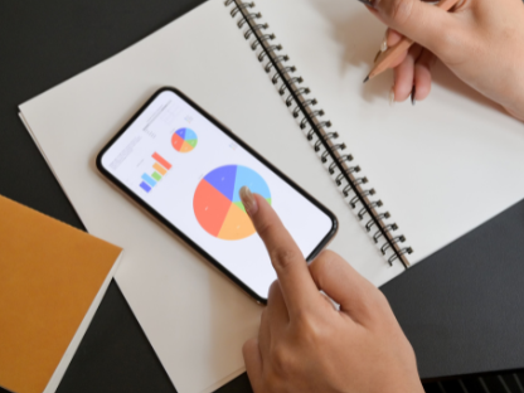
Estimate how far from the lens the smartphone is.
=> 49.0 centimetres
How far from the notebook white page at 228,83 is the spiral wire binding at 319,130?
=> 6.8 centimetres
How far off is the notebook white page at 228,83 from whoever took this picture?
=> 51.3 centimetres
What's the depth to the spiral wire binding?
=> 50.4 centimetres
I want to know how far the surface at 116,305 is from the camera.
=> 47.7 centimetres
